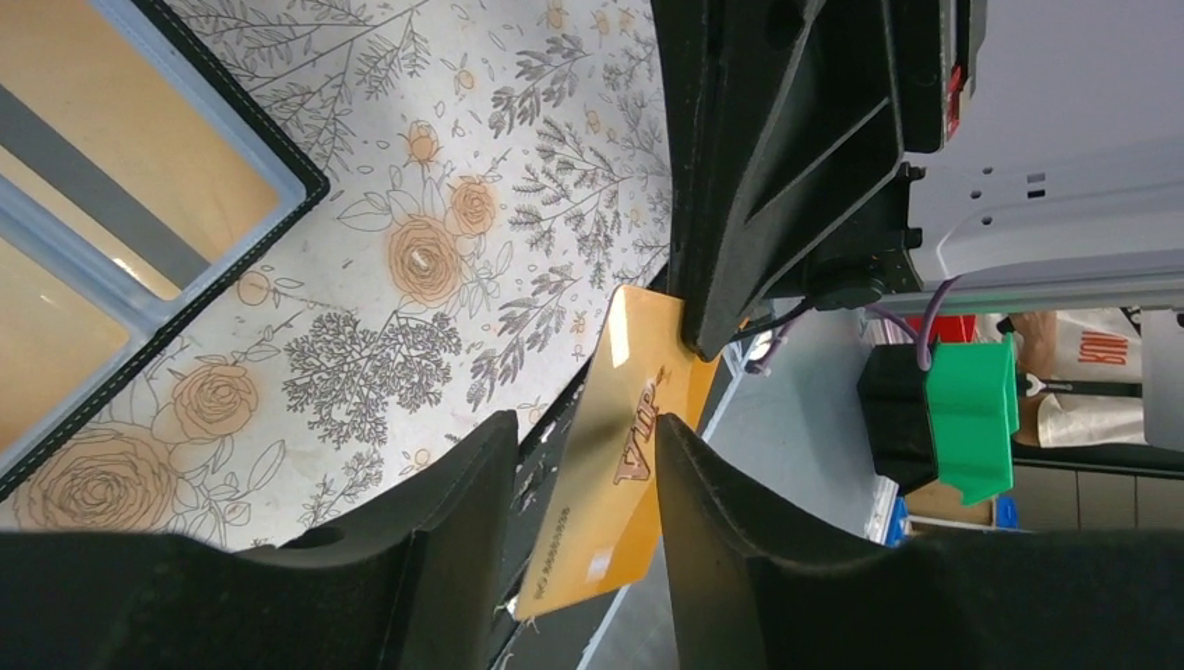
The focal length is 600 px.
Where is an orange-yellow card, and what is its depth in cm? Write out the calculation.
Location: (647, 383)
Edge pixels: (576, 602), (674, 299)
Apparent span = √((674 - 576)² + (602 - 299)²) = 318 px
True span ≈ 8.4 cm
Distance from the camera = focal length × true span / apparent span = 600 × 8.4 / 318 = 15.8 cm
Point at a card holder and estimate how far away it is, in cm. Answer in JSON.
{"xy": [158, 182], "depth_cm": 19.2}
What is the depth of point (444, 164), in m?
0.290
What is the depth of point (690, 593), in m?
0.090
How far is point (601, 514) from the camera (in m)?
0.156
